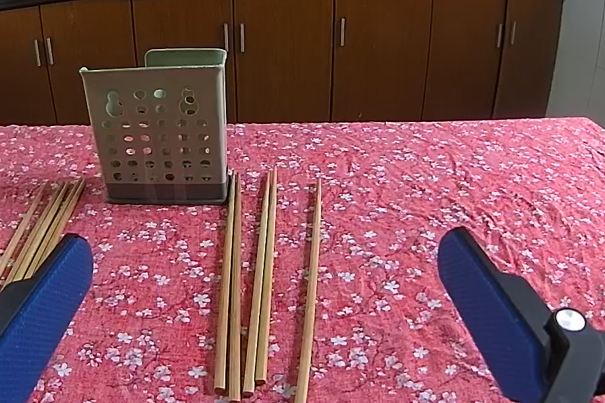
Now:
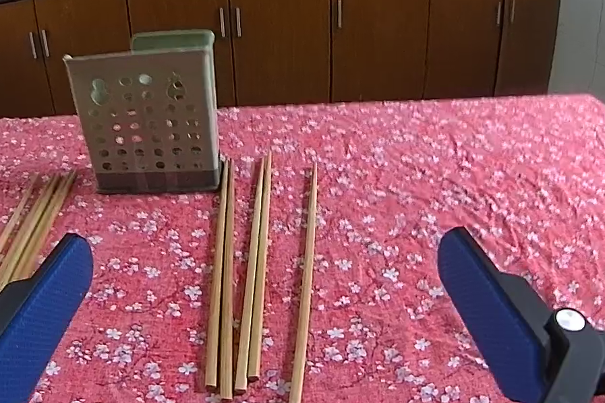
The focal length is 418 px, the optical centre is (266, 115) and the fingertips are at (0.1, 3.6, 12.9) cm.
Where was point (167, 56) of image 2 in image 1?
[181, 72]
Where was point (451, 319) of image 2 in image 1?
[448, 329]
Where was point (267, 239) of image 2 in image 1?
[273, 251]
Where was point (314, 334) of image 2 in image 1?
[318, 342]
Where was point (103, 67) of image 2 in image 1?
[118, 80]
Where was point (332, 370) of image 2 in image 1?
[335, 376]
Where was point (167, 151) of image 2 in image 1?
[177, 164]
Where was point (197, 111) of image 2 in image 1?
[208, 126]
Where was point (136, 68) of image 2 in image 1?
[150, 82]
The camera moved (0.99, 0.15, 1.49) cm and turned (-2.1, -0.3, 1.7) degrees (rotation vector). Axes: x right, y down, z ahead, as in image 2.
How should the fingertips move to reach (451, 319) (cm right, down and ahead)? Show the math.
Match in image 1: (448, 329)
Lens distortion: too large to triangulate
Depth by eye ≈ 24.1 cm
Right of the camera ≈ 12.7 cm
Down from the camera ≈ 14.0 cm
Offset = (right, down, depth) - fingertips = (12.7, 14.0, 24.1) - (0.1, 3.6, 12.9) = (12.6, 10.4, 11.2) cm
If I closed now, would that point be between the fingertips? no
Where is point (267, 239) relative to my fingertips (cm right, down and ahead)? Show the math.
Match in image 1: (273, 251)
Lens distortion: small
Without the rotation = (273, 251) rotated by (2.1, 0.3, -1.7) degrees = (279, 234)
Shift in x = 279 - 267 = 12 px
Pixels from centre = 279 - 266 = 13 px
Depth = (focal length · move right - pixels from centre · move ahead) / shift = (418 · 0.99 - 13 · 1.49) / 12 = (413.82 - 19.37) / 12 = 394.45 / 12 = 32.9 cm
Right of the camera ≈ 0.1 cm
Down from the camera ≈ 10.1 cm
Offset = (right, down, depth) - fingertips = (0.1, 10.1, 32.9) - (0.1, 3.6, 12.9) = (0.0, 6.5, 20.0) cm
If I closed now, would that point be between the fingertips? no
